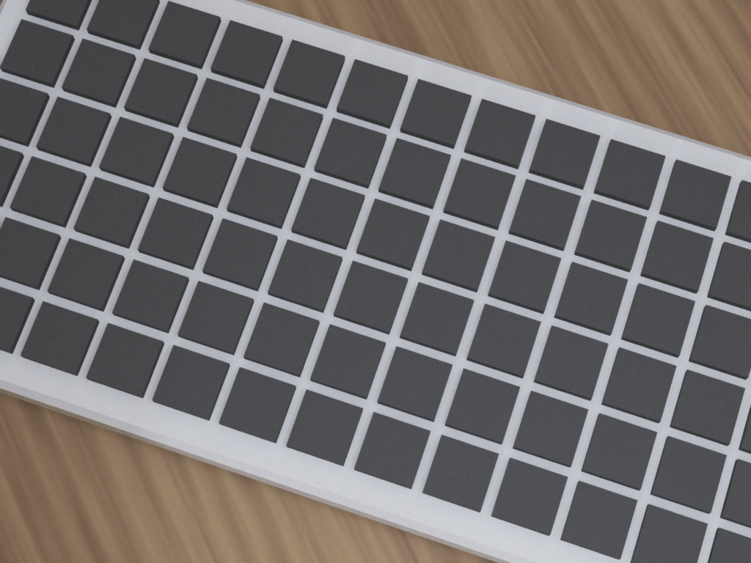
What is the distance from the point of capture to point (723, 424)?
38.7 centimetres

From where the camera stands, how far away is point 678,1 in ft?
1.444

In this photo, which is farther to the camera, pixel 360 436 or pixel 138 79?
pixel 138 79

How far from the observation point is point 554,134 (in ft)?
1.346

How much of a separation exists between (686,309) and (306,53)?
0.423ft

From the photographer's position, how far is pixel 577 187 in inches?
16.07

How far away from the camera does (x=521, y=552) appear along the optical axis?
381 mm

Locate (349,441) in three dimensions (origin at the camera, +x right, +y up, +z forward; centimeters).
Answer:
(-0.7, -4.2, 38.6)

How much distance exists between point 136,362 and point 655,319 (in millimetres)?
140

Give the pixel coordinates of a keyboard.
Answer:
(377, 280)

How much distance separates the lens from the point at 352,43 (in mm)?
421

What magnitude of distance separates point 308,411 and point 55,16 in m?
0.137

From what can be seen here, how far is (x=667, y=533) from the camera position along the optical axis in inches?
14.94

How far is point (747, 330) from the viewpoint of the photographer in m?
0.394

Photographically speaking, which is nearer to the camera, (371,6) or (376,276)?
(376,276)

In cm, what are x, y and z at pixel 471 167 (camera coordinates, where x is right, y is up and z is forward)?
(2.7, 3.2, 40.7)
